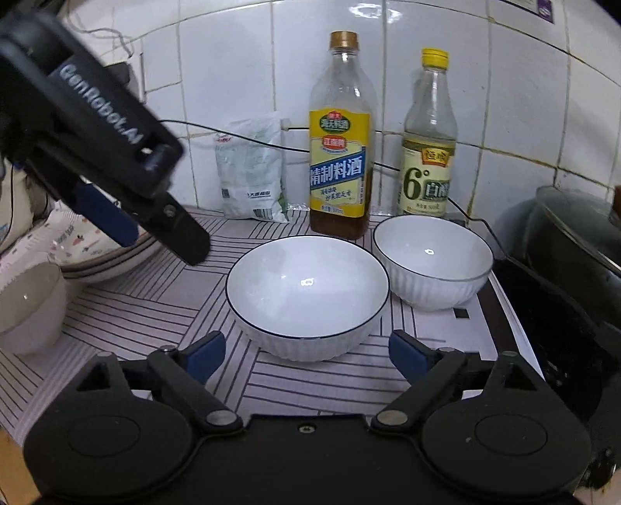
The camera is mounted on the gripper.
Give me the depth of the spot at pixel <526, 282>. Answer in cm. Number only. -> 27.4
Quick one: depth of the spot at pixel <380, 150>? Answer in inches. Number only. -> 14.9
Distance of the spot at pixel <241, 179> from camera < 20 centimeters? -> No.
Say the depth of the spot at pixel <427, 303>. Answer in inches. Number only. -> 8.9
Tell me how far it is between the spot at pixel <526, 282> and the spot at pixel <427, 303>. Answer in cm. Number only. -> 16.8
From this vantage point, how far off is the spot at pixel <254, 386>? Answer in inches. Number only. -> 7.9
